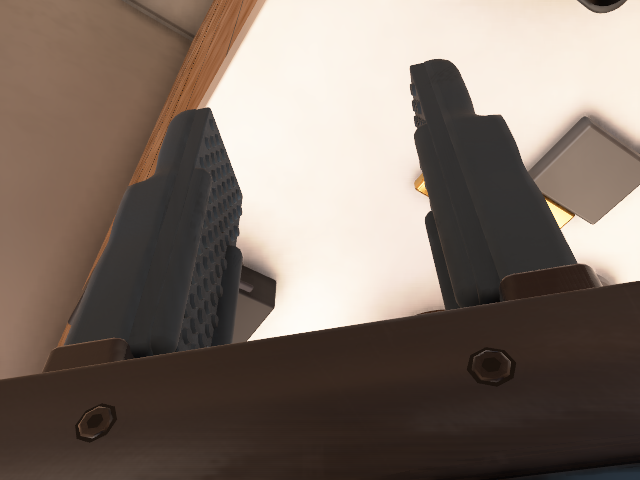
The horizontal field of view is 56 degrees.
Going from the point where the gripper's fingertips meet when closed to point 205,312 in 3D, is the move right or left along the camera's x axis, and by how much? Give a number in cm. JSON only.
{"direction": "left", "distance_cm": 2.2}

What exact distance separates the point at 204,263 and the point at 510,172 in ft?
0.198

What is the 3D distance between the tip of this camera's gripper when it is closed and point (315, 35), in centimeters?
14.6

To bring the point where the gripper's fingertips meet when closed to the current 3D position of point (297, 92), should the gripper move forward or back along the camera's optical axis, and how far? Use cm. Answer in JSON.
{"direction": "forward", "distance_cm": 14.6}

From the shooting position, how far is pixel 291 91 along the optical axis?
29.7cm

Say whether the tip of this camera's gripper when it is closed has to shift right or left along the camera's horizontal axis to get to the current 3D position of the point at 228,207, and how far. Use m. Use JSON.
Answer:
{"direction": "left", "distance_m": 0.022}

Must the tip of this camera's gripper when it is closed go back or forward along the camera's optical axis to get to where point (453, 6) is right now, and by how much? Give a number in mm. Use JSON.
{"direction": "forward", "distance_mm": 121}

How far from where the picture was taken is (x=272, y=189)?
333 millimetres

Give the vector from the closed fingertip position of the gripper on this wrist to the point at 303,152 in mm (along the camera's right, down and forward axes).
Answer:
(-9, -20, 167)

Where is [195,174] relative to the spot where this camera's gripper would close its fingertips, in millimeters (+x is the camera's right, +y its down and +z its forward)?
(-25, 13, -28)

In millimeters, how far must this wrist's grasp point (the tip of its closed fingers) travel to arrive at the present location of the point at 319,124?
161

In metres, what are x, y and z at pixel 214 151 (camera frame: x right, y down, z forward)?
(-0.025, -0.021, 0.142)

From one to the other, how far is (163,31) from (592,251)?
3.218 ft

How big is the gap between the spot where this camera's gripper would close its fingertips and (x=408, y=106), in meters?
0.163

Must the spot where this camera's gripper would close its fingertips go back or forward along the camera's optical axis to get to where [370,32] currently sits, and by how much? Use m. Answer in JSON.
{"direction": "forward", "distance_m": 0.128}

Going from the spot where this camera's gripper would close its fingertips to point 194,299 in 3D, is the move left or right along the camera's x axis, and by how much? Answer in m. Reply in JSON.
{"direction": "left", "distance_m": 0.023}

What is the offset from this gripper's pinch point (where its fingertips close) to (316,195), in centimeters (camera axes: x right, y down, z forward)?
(-0.2, 0.2, 18.4)

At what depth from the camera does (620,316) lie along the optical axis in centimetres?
6.2

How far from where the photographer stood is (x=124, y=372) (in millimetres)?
71
